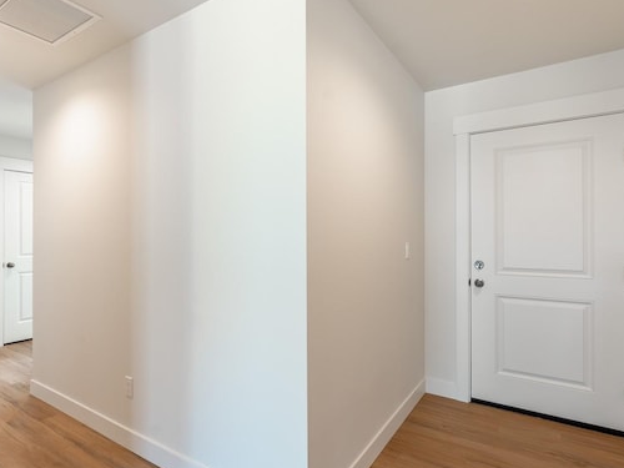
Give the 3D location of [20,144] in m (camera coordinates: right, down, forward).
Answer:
(-3.59, -1.10, 4.33)

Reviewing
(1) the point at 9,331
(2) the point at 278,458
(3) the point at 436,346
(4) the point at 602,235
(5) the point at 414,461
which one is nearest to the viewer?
(2) the point at 278,458

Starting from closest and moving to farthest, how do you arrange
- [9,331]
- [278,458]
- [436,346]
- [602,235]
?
[278,458], [602,235], [436,346], [9,331]

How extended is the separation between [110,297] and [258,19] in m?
1.83

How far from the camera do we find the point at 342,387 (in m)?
1.81

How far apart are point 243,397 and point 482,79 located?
2.76m

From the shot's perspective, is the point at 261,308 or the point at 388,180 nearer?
the point at 261,308

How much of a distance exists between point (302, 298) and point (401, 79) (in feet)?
6.07

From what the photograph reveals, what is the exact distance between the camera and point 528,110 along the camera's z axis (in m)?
2.70

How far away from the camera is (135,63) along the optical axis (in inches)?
84.2

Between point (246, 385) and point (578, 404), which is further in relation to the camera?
point (578, 404)

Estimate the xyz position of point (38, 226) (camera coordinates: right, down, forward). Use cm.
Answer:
(-216, -6, 278)

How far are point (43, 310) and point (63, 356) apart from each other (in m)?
0.43

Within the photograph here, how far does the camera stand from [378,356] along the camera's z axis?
7.30 ft

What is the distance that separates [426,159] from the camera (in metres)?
3.10

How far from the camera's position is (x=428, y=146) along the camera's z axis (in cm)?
309

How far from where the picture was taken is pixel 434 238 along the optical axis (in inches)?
121

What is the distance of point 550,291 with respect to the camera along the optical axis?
2687 mm

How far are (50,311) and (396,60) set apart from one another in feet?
10.1

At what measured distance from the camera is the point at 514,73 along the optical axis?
275cm

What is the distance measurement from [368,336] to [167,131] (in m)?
1.60

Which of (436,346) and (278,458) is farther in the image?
(436,346)

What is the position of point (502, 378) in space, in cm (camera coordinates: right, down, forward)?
(141, 108, 284)
